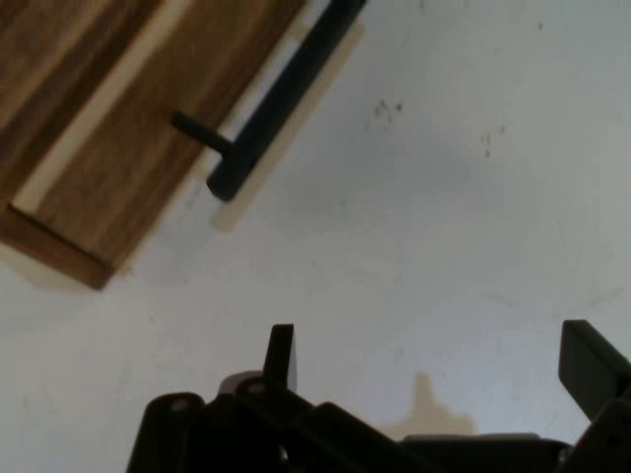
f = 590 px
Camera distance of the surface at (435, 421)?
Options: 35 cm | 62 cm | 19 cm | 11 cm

35 cm

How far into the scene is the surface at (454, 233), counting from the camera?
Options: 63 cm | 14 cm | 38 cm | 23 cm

38 cm

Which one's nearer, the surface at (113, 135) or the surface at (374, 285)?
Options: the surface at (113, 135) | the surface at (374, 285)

the surface at (113, 135)

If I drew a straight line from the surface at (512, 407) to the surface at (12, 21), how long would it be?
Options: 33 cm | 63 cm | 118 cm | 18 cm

33 cm

